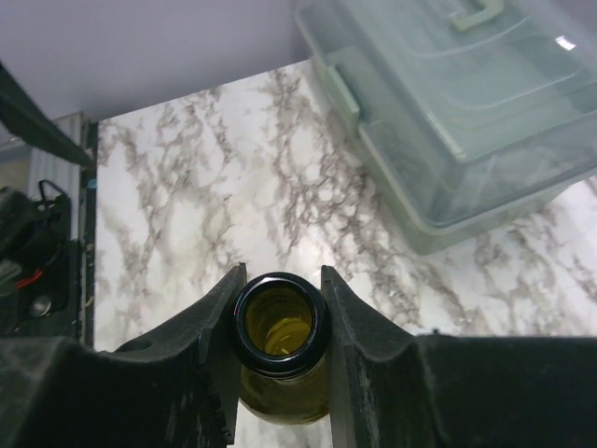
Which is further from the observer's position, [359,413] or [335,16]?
[335,16]

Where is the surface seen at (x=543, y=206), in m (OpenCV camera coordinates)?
(0.318, -0.026, 0.475)

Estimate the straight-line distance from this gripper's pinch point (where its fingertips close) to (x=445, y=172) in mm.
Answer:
237

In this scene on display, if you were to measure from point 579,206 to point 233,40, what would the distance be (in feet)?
1.983

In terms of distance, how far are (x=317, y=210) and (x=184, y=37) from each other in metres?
0.386

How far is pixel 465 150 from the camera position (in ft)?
1.001

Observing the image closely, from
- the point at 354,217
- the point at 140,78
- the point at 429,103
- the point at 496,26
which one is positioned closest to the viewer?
the point at 429,103

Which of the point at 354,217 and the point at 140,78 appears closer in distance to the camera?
the point at 354,217

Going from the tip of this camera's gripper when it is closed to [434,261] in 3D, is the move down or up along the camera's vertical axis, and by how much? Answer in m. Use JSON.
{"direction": "down", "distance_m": 0.026}

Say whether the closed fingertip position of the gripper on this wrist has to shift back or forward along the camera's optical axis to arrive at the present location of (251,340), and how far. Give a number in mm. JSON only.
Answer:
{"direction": "back", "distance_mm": 36}

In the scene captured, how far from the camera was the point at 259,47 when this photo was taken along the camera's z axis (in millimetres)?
675

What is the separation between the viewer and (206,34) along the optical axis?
62.6 cm

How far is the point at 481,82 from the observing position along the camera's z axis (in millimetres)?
326

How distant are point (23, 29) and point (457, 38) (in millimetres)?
616

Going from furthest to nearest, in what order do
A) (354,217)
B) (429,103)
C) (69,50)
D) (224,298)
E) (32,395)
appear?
(69,50) > (354,217) > (429,103) > (224,298) > (32,395)

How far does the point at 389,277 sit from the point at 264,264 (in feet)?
0.553

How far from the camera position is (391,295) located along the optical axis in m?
0.462

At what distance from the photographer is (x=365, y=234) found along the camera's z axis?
1.654 ft

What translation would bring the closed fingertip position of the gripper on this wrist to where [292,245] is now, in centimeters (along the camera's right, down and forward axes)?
(-0.7, 0.6, 36.4)

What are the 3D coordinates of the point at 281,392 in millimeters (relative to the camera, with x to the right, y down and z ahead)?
(-7, 61, 133)

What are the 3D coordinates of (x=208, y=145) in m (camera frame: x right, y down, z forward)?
(-0.157, -0.138, 0.617)

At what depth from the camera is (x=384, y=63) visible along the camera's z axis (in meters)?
0.364

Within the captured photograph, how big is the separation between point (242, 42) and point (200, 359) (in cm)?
68.8

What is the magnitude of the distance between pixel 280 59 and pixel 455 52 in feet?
1.431

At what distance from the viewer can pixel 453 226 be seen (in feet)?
1.217

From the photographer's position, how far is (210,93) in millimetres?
673

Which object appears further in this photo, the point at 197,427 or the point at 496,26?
the point at 496,26
